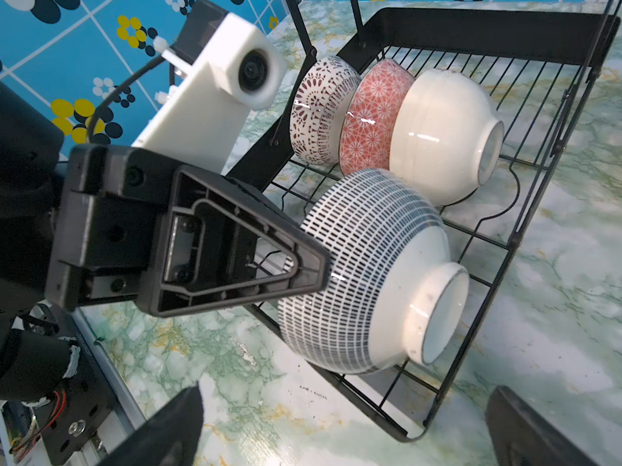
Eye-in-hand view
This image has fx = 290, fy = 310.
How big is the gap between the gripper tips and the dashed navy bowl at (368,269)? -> 0.05 m
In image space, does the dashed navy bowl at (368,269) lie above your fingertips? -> yes
